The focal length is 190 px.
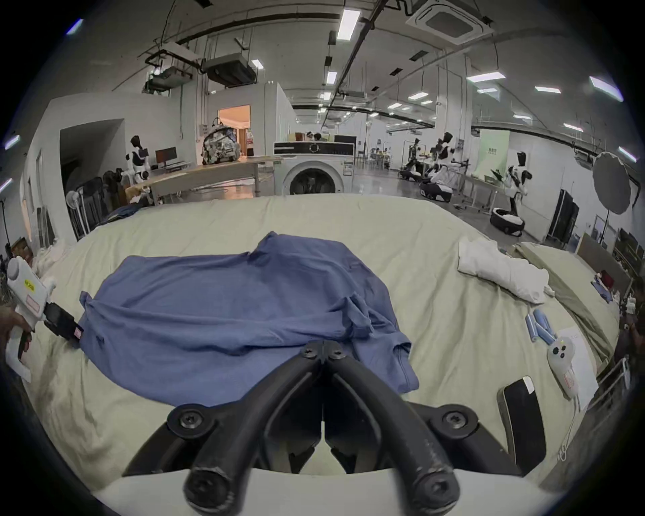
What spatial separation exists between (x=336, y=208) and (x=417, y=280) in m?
0.437

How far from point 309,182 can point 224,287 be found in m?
1.236

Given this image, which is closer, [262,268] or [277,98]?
[262,268]

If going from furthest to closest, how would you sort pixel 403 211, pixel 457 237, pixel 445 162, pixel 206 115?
1. pixel 206 115
2. pixel 445 162
3. pixel 403 211
4. pixel 457 237

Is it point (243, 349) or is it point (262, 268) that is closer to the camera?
point (243, 349)

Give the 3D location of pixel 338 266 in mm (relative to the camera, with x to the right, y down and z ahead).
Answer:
(30, 15, 345)

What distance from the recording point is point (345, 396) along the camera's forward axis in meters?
0.072

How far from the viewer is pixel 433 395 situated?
0.167 metres

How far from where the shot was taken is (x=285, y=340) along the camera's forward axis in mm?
241

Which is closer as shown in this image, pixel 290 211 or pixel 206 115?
pixel 290 211

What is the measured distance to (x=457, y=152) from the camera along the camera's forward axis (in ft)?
15.008

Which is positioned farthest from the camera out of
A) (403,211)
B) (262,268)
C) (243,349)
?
(403,211)

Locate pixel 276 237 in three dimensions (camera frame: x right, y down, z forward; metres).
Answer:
(-0.091, -0.040, 0.368)

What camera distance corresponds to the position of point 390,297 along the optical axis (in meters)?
0.314

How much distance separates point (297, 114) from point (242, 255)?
27.207 ft

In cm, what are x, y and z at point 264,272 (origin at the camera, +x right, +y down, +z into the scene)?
(-11.0, 2.8, 35.1)

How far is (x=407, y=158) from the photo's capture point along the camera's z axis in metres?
6.122

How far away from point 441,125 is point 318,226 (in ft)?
22.900

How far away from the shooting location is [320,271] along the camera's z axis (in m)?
0.326

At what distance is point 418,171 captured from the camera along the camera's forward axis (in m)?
5.852

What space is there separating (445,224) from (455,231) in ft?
0.197

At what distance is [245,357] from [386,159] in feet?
25.849

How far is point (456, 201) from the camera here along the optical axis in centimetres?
378.5
